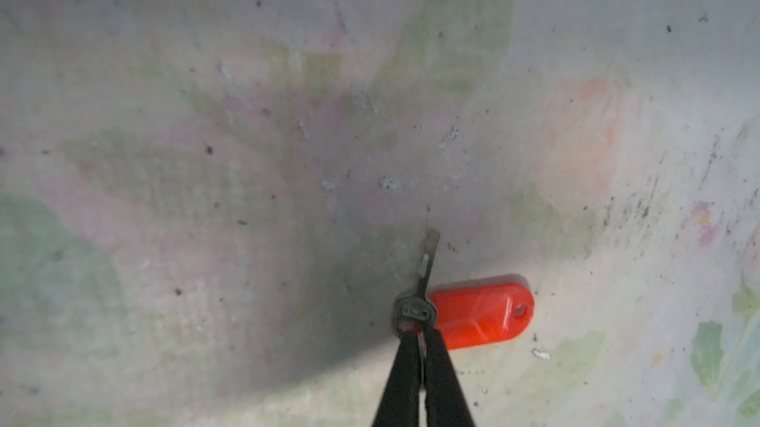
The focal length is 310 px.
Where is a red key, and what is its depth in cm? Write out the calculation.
Pixel: (485, 314)
Edges: (479, 286), (488, 343)
Size in pixels = √((488 − 479)² + (343 − 286)²) = 58 px
Actual size ≈ 2.2 cm
Distance = focal length × actual size ÷ size in pixels = 310 × 2.2 ÷ 58 = 11.8 cm
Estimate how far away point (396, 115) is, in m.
0.09
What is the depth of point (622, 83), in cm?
11.8
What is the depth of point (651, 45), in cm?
11.9
